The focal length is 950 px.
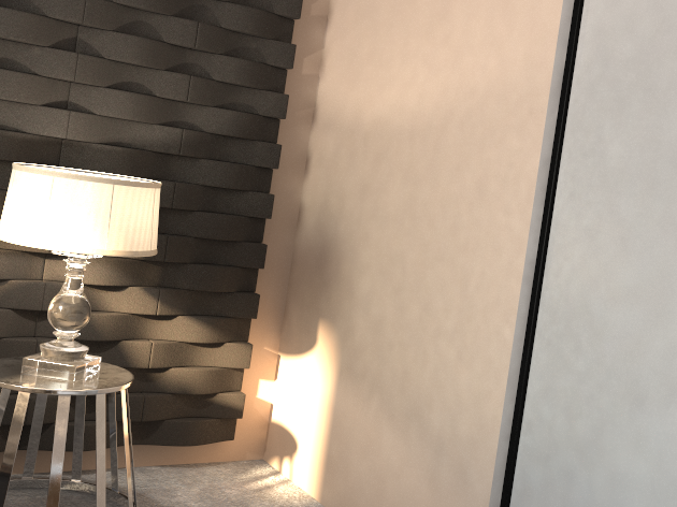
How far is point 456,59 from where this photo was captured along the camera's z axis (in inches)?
120

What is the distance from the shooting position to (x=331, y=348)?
143 inches

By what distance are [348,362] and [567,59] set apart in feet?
4.68

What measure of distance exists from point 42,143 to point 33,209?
0.58m

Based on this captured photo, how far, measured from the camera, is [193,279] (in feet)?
12.1

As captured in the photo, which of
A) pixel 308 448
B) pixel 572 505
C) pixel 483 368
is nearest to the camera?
pixel 572 505

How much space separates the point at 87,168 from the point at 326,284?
3.13ft

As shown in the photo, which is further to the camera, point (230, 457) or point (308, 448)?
point (230, 457)

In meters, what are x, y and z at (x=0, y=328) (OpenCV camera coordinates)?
(-1.12, 0.25, 3.40)

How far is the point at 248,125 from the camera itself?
3707mm

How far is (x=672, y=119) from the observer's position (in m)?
2.29

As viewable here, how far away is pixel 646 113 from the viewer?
2366 mm

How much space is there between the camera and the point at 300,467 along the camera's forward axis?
3754 millimetres

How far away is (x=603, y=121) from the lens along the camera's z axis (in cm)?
250

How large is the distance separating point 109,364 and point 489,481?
135 cm

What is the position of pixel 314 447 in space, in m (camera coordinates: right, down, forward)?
(-0.09, 0.73, 3.67)

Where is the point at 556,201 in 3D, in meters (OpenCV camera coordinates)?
(0.62, -0.15, 2.65)

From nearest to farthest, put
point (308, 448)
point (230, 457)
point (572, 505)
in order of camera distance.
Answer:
point (572, 505)
point (308, 448)
point (230, 457)

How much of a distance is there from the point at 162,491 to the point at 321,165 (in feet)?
4.41

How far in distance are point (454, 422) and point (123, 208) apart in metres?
1.18

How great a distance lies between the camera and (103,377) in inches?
123

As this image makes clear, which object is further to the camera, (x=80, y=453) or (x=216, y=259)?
(x=216, y=259)

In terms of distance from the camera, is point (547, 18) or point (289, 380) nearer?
point (547, 18)
